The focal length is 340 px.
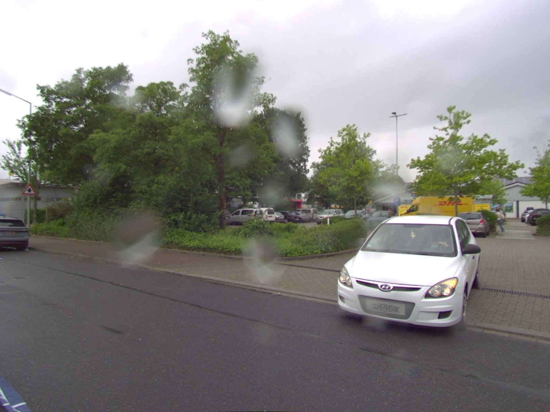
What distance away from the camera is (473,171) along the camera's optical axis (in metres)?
23.5

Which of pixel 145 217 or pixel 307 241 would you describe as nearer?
pixel 307 241

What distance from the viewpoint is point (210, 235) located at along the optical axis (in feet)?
45.5

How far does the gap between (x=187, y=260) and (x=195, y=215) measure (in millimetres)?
2823

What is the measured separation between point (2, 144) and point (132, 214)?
31237 millimetres

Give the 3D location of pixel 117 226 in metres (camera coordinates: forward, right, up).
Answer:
(15.44, -7.21, -0.91)

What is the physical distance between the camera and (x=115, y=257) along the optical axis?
39.6 feet

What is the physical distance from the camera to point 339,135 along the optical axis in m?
31.0

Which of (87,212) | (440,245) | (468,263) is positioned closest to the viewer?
(468,263)

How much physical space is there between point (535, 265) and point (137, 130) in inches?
611

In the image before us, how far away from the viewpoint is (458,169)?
25334 mm

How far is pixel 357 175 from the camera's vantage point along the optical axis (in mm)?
26372

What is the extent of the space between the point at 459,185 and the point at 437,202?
8.39 metres

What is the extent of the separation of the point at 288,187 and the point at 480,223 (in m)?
34.8

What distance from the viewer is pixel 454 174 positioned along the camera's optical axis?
23927 millimetres

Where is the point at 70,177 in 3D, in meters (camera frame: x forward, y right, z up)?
(25.67, -15.68, 2.11)

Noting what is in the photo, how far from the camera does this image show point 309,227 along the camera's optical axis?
11.9 metres

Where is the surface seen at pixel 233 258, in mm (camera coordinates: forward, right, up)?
(10912, -1331, -1618)

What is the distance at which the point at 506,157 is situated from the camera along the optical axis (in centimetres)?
2400

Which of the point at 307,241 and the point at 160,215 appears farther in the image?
the point at 160,215

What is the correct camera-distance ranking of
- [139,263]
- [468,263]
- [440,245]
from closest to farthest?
[468,263]
[440,245]
[139,263]

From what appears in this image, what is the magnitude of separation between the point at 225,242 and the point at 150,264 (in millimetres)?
2604
